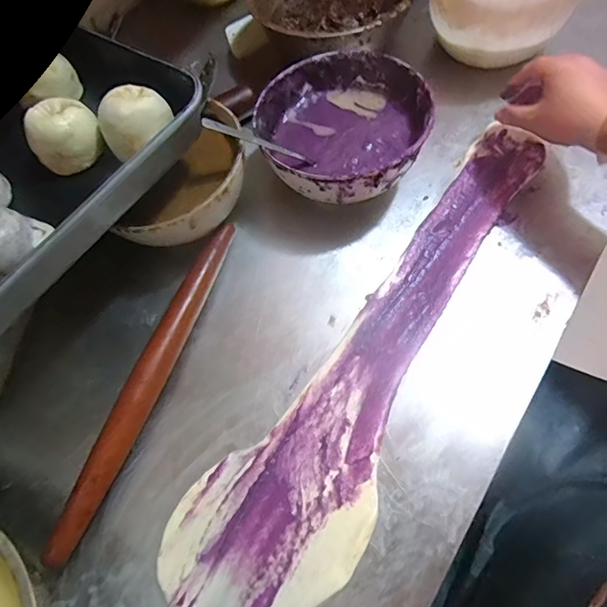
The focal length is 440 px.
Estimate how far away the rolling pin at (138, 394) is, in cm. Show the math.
Opposite edges: (228, 223), (50, 567)
Actual size ≈ 36.3 cm
Size in pixels = √((228 - 50)² + (567 - 223)²) = 387 px
Distance = focal length × actual size / size in pixels = 440 × 36.3 / 387 = 41.3 cm
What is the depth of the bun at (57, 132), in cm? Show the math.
Opposite edges: (25, 135), (101, 136)
Actual size ≈ 7.1 cm
Size in pixels = √((101 - 25)² + (136 - 135)²) = 76 px
Distance = focal length × actual size / size in pixels = 440 × 7.1 / 76 = 41.1 cm
